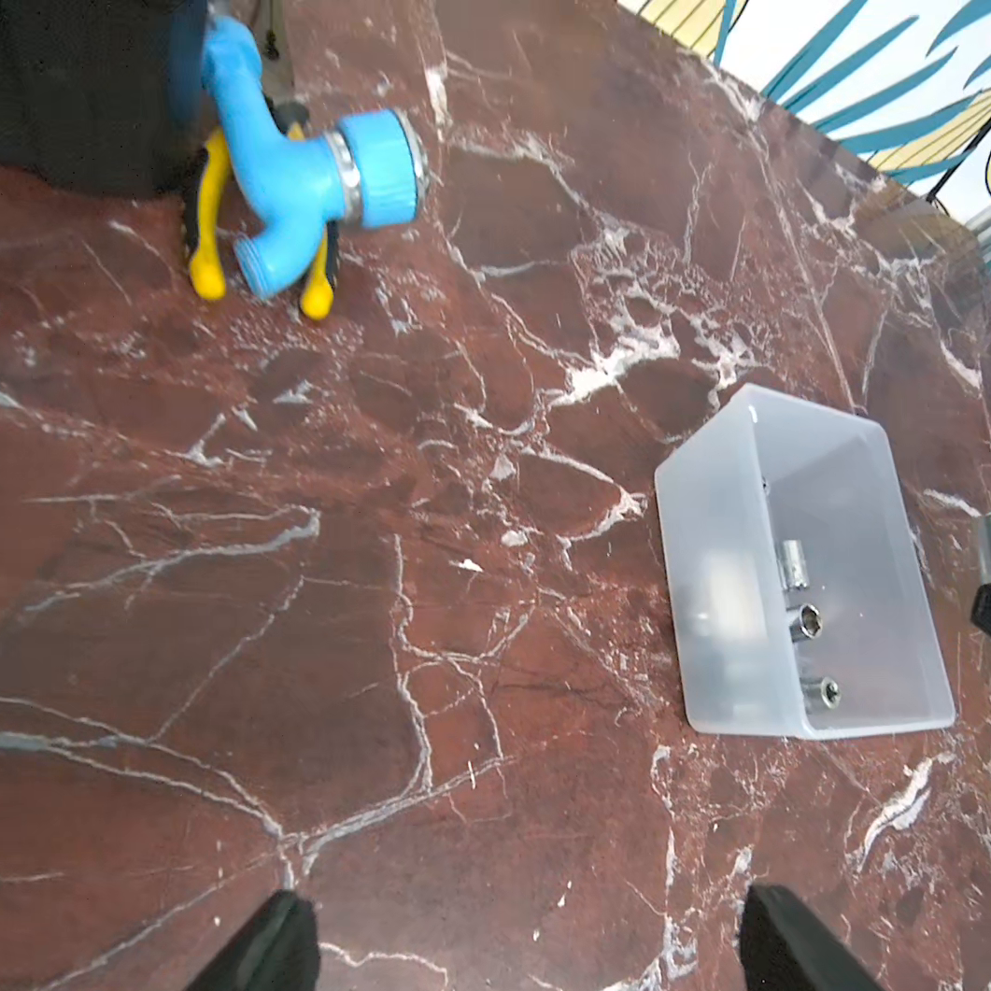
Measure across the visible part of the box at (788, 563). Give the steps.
Physical span: about 12.6 cm
Edges: (667, 581), (916, 546)
Span in pixels = sqrt((916 - 667)^2 + (581 - 546)^2) = 251 px
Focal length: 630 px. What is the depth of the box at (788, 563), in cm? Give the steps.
Depth = focal length * physical span / span in pixels = 630 * 12.6 / 251 = 31.6 cm
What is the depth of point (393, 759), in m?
0.231
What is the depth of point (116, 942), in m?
0.178
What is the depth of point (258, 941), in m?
0.080
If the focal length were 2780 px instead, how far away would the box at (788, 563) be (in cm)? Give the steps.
Depth = focal length * physical span / span in pixels = 2780 * 12.6 / 251 = 139.6 cm
